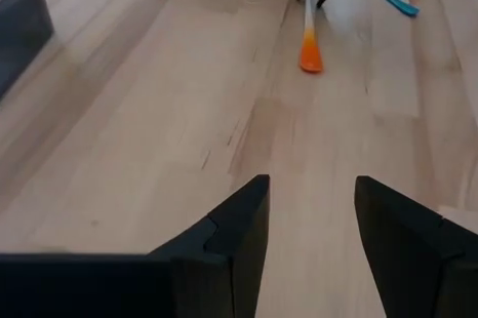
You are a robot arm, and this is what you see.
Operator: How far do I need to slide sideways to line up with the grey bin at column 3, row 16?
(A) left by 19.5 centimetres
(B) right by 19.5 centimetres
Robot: A
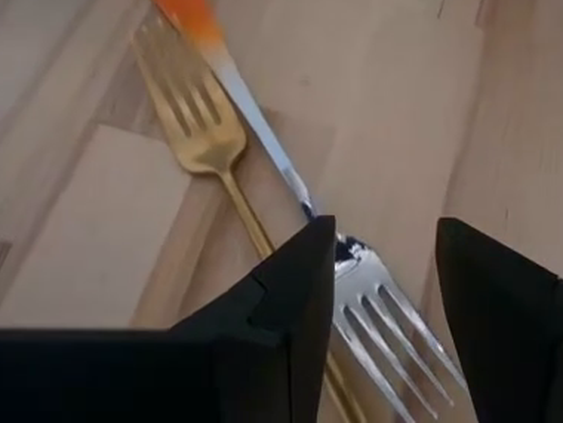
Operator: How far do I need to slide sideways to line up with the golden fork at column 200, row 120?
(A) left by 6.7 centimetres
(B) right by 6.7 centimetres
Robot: A
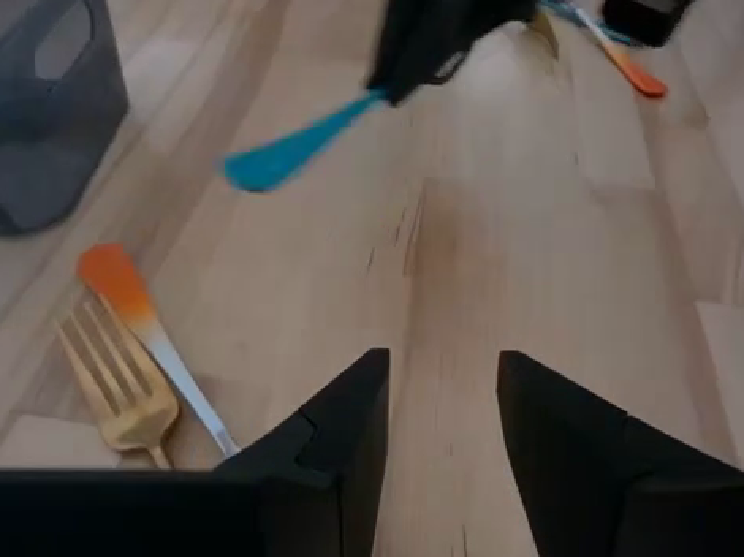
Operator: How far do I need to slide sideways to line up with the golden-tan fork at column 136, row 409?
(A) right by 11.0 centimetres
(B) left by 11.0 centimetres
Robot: B
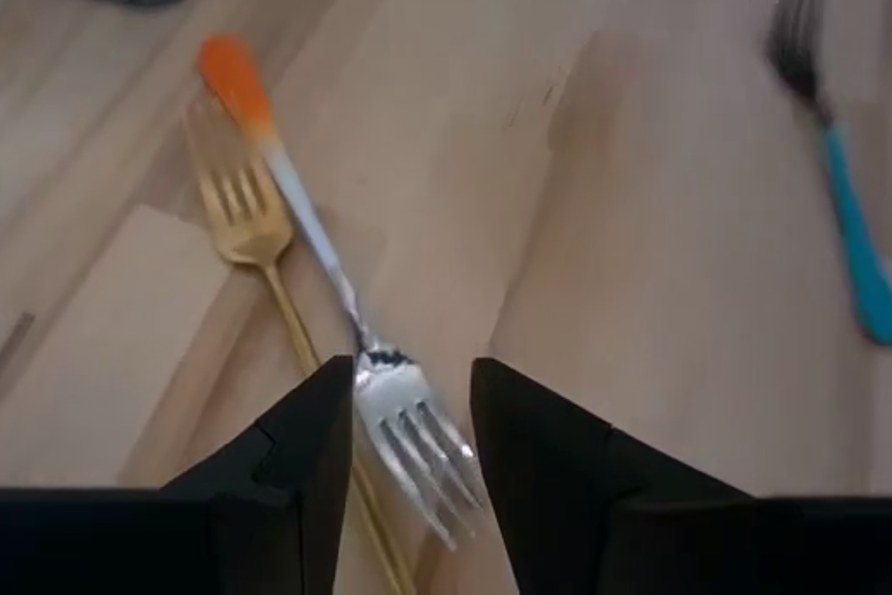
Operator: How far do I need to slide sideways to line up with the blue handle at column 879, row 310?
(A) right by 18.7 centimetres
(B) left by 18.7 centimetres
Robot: A
